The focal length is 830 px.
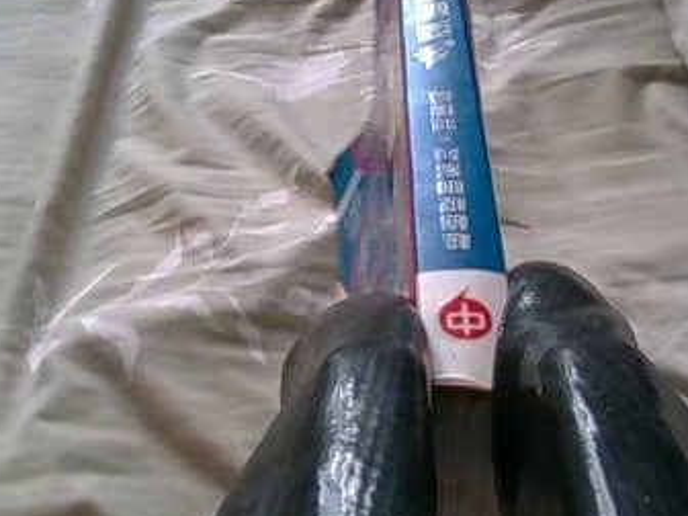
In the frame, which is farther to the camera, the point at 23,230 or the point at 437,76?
the point at 23,230

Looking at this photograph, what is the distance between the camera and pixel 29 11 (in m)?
0.594

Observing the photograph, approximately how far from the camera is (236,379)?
35.2 cm

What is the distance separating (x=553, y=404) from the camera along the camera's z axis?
0.067 metres

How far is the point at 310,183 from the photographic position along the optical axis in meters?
0.434

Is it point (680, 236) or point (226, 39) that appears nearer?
point (680, 236)

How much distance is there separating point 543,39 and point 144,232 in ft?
0.915

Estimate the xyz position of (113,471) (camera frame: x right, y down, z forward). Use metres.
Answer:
(-0.090, 0.085, 0.327)

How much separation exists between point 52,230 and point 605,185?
0.952ft

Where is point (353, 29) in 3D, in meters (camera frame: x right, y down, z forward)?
(0.007, -0.152, 0.552)

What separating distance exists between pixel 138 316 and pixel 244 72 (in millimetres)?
209

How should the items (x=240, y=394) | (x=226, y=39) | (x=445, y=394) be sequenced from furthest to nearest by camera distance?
(x=226, y=39) → (x=240, y=394) → (x=445, y=394)

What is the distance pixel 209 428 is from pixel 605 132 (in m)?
0.272

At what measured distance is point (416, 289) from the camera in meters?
0.099

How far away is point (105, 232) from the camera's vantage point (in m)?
0.431

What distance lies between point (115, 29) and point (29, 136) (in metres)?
0.111

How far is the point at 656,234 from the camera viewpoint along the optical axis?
391 millimetres

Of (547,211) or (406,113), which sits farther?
(547,211)

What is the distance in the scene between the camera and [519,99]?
47.9cm

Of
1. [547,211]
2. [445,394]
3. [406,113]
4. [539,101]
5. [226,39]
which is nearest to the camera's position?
[445,394]

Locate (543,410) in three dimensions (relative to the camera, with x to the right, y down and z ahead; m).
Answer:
(0.017, 0.013, 0.069)

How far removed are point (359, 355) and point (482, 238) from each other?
0.118ft

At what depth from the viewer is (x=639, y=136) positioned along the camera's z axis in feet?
1.461
